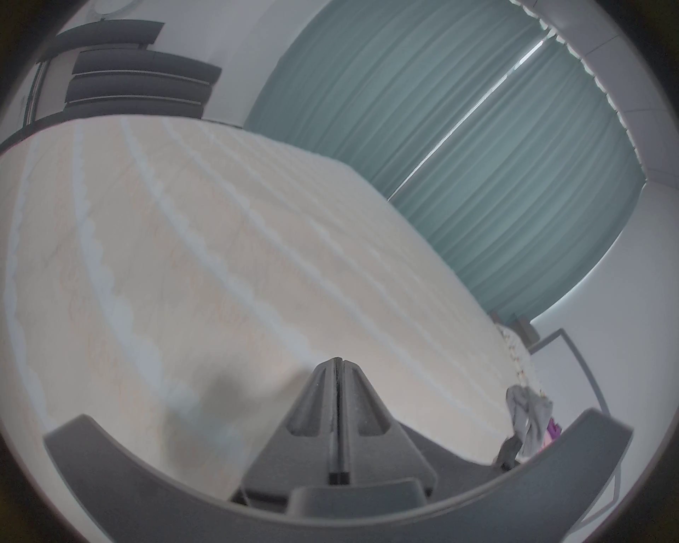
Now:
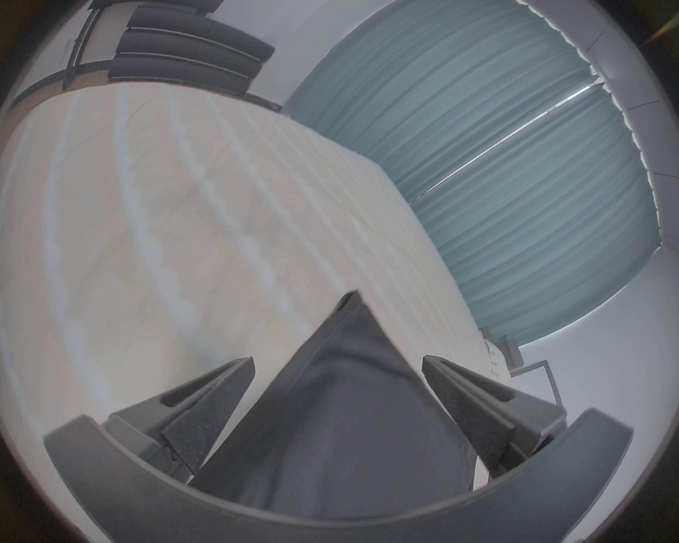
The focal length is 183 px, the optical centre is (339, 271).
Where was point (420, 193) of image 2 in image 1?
[398, 185]
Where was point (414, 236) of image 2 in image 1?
[401, 232]
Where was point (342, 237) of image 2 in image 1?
[301, 254]
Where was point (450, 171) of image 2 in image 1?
[424, 157]
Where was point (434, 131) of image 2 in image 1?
[399, 119]
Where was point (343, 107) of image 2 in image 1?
[302, 114]
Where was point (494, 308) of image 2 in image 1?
[498, 288]
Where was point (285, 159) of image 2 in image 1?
[213, 167]
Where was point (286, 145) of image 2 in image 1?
[220, 151]
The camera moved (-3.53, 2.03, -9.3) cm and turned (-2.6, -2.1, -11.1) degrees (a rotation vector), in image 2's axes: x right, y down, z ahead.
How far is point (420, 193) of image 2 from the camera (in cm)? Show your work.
Match in image 1: (398, 185)
Lens distortion: too large to triangulate
Depth ≈ 128.5 cm
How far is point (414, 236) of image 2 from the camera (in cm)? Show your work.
Match in image 1: (401, 232)
Lens distortion: small
With the camera's turn undone = (401, 232) rotated by (2.6, 2.1, 11.1) degrees = (417, 236)
Shift in x = 417 − 414 = 3 px, too small to triangulate
Depth ≈ 71.2 cm
